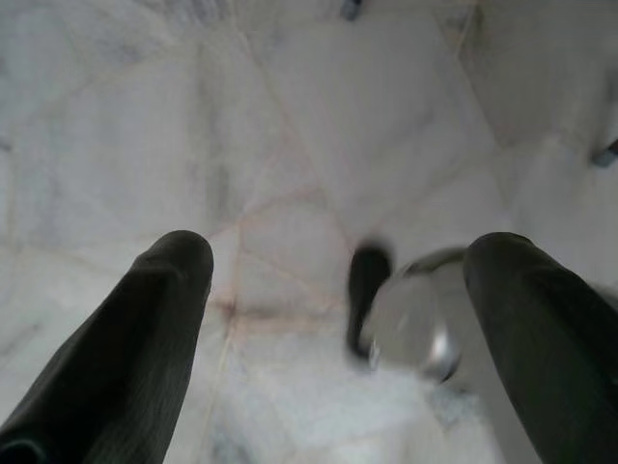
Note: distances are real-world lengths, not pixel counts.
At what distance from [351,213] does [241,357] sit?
282mm

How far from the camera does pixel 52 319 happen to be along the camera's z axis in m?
0.631

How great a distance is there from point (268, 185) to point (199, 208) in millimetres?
115

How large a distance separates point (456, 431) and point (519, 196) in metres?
0.383

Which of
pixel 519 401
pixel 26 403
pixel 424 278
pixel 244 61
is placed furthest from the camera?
pixel 244 61

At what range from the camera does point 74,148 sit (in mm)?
624

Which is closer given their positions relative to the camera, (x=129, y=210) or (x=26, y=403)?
(x=26, y=403)

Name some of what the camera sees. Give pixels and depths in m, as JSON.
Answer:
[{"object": "floor", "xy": [289, 115], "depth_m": 0.613}]

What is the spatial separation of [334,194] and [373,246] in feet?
0.325

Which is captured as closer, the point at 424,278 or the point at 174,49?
the point at 424,278

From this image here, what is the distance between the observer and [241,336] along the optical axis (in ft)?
2.039

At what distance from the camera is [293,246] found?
0.618m

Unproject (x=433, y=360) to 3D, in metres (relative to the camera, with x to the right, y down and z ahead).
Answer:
(0.077, 0.082, 0.255)

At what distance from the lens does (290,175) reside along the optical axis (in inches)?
24.26

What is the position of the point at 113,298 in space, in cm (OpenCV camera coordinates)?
(-3.5, 1.2, 7.0)

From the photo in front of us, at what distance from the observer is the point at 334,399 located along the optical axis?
624 millimetres

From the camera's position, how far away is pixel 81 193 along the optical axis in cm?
62.6

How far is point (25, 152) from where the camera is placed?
2.053 ft
